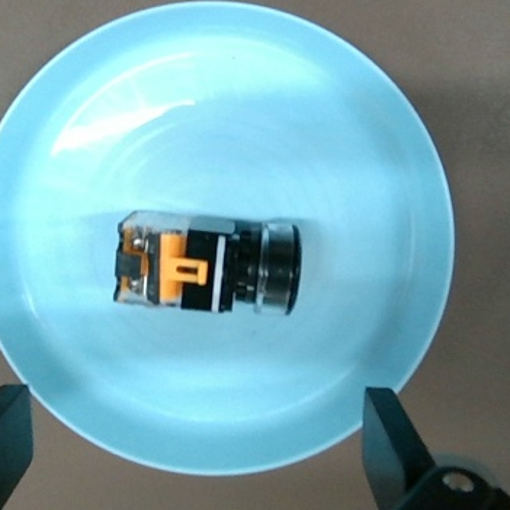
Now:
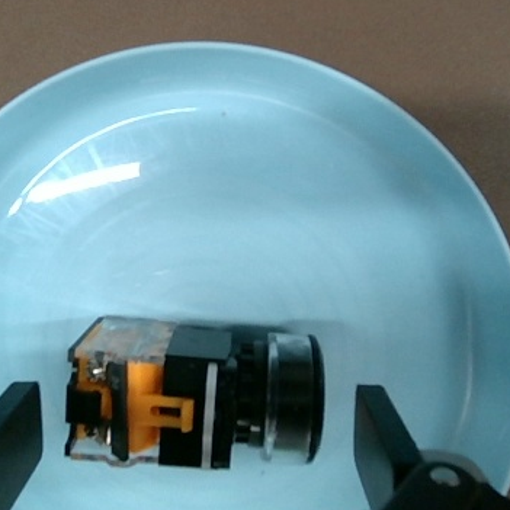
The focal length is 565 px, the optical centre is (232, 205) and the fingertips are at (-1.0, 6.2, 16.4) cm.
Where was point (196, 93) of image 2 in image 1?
[213, 40]
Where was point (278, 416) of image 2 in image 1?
[267, 279]
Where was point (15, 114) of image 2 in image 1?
[75, 52]
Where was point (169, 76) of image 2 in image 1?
[193, 27]
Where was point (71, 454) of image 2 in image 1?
[118, 300]
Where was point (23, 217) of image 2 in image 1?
[77, 133]
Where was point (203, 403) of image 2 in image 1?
[214, 264]
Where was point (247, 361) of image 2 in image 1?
[246, 239]
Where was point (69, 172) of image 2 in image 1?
[113, 98]
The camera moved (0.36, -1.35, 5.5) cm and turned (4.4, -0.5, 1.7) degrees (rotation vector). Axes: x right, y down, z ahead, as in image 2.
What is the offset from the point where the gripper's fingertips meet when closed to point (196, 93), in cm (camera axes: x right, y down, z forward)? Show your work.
Same point in image 1: (213, 40)
Lens distortion: small
Corrected for the turn = (213, 40) rotated by (-4.4, 0.5, -1.7) degrees = (214, 87)
Disparity in x = 214 − 196 = 18 px
Pixels from centre = 214 − 232 = -18 px
Depth = (focal length × move right − pixels from centre × move ahead) ÷ disparity = (565 × 0.36 − (-18) × 5.5) ÷ 18 = (203.4 − (-99)) ÷ 18 = 302.4 ÷ 18 = 16.8 cm
Right of the camera = (x − centre x) × depth ÷ focal length = (196 − 232) × 16.8 ÷ 565 = -1.1 cm
Down from the camera = (y − centre y) × depth ÷ focal length = (93 − 205) × 16.8 ÷ 565 = -3.3 cm
From the fingertips = (right, down, depth) − fingertips = (-1.1, -3.3, 16.8) − (-1.0, 6.2, 16.4) = (-0.1, -9.5, 0.4) cm
Between the fingers? no
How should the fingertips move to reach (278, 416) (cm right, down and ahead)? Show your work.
Same point in image 1: (267, 279)
Lens distortion: small
Corrected for the turn = (267, 279) rotated by (-4.4, 0.5, -1.7) degrees = (275, 323)
Disparity in y = 323 − 416 = -93 px
Pixels from centre = 323 − 205 = 118 px
Depth = (focal length × move down − pixels from centre × move ahead) ÷ disparity = (565 × (-1.35) − 118 × 5.5) ÷ (-93) = (-762.75 − 649) ÷ (-93) = -1411.75 ÷ (-93) = 15.2 cm
Right of the camera = (x − centre x) × depth ÷ focal length = (278 − 232) × 15.2 ÷ 565 = 1.2 cm
Down from the camera = (y − centre y) × depth ÷ focal length = (416 − 205) × 15.2 ÷ 565 = 5.7 cm
From the fingertips = (right, down, depth) − fingertips = (1.2, 5.7, 15.2) − (-1.0, 6.2, 16.4) = (2.2, -0.5, -1.2) cm
Between the fingers? maybe
